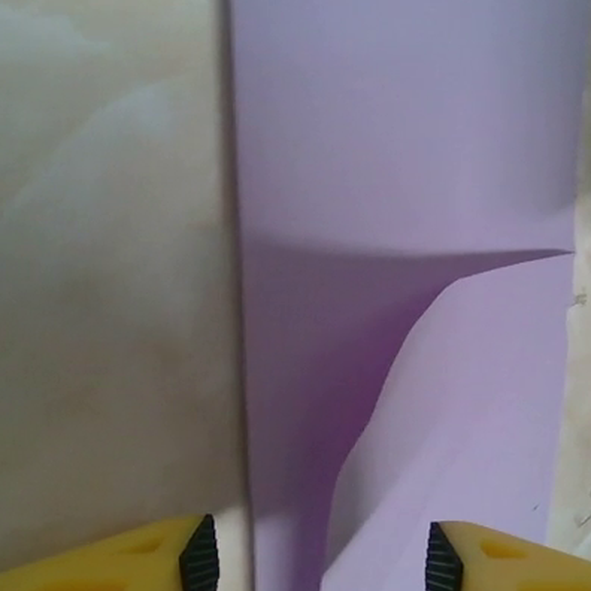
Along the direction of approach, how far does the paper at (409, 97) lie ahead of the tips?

4.7cm.

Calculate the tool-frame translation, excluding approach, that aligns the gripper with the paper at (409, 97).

Right: 1.6cm, up: 6.4cm.

